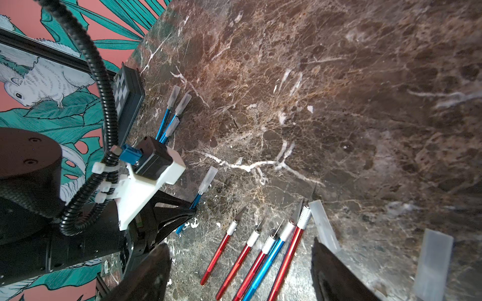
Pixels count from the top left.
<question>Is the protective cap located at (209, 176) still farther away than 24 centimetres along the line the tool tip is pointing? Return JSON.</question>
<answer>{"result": false}</answer>
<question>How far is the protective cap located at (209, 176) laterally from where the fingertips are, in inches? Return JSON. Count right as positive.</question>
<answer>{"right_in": -1.7}</answer>
